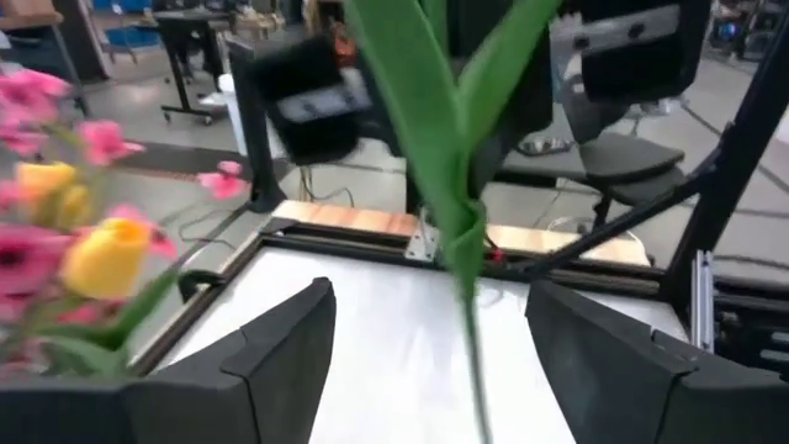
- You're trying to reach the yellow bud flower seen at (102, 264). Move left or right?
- left
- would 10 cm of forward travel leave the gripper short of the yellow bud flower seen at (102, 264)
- no
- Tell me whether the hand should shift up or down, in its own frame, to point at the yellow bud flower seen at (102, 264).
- down
